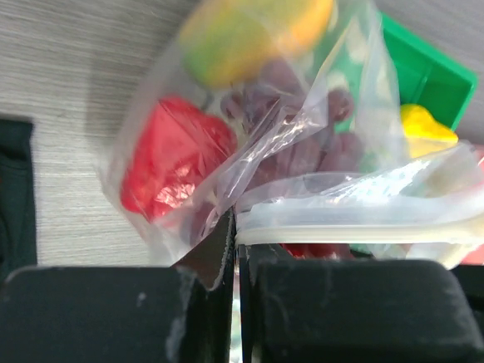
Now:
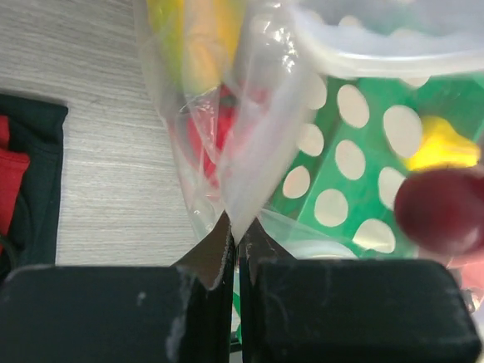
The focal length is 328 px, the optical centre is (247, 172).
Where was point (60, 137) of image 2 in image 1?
[27, 153]
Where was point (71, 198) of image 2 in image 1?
[47, 209]
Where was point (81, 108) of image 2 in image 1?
[48, 123]
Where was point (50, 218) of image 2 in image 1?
[27, 229]
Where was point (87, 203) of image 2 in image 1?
[64, 213]
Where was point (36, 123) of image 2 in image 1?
[2, 141]
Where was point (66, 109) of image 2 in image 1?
[32, 125]
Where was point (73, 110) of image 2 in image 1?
[40, 125]
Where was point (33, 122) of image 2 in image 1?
[0, 141]
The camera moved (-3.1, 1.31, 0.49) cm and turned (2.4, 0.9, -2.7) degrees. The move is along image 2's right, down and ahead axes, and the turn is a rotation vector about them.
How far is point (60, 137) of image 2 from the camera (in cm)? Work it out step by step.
In image 1: (27, 153)
Lens distortion: small
Corrected for the turn = (27, 153) rotated by (-2.4, -0.9, 2.7) degrees = (21, 156)
Parallax in x = 21 - 60 = -39 px
Pixels from centre = 21 - 247 = -226 px
Depth = (focal length · move right - pixels from centre · move ahead) / parallax = (328 · (-3.1) - (-226) · 0.49) / (-39) = (-1016.8 - (-110.74)) / (-39) = -906.06 / (-39) = 23.2 cm
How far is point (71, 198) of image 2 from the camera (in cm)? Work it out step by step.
In image 1: (47, 209)
Lens distortion: small
Corrected for the turn = (47, 209) rotated by (-2.4, -0.9, 2.7) degrees = (37, 214)
Parallax in x = 37 - 71 = -34 px
Pixels from centre = 37 - 247 = -210 px
Depth = (focal length · move right - pixels from centre · move ahead) / parallax = (328 · (-3.1) - (-210) · 0.49) / (-34) = (-1016.8 - (-102.9)) / (-34) = -913.9 / (-34) = 26.9 cm
